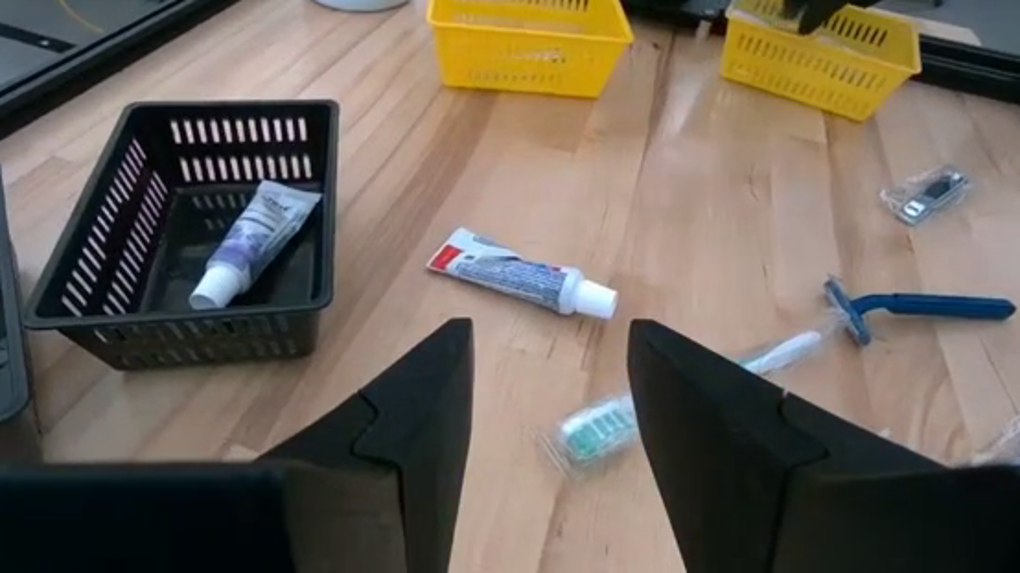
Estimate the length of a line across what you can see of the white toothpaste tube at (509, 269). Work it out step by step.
True size: about 10.3 cm
Edge pixels: (441, 247), (616, 305)
Apparent size = sqrt((616 - 441)^2 + (305 - 247)^2) = 184 px
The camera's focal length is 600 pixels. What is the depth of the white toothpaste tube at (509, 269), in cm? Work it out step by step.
Distance from the camera = focal length * true size / apparent size = 600 * 10.3 / 184 = 33.6 cm
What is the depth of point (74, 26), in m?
2.267
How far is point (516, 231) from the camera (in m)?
0.360
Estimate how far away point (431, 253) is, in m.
0.340
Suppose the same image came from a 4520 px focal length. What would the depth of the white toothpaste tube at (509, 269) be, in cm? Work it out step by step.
Distance from the camera = focal length * true size / apparent size = 4520 * 10.3 / 184 = 253.0 cm
